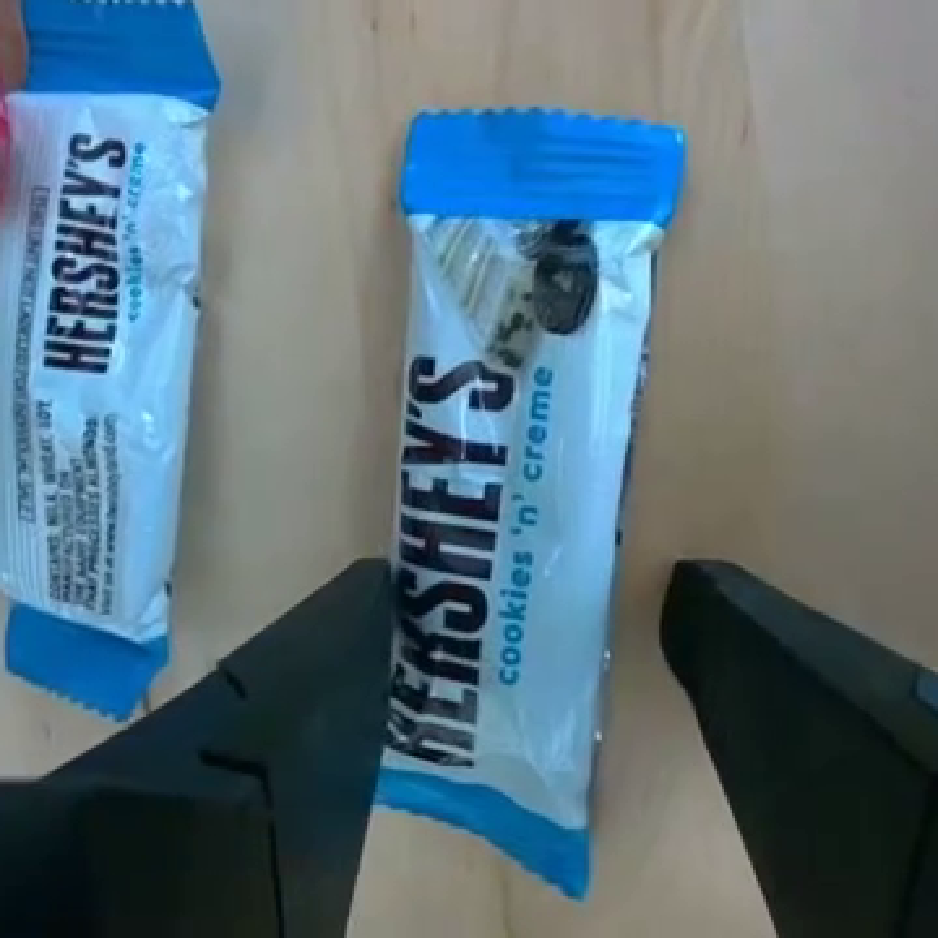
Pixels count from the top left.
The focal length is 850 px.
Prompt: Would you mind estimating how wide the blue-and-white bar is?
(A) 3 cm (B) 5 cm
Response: (A) 3 cm

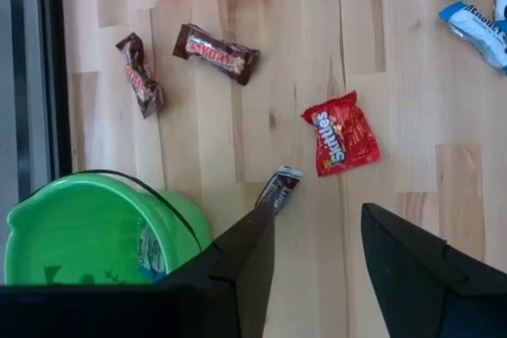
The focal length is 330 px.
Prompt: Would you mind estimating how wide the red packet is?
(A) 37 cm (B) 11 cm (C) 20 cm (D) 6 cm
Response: (D) 6 cm

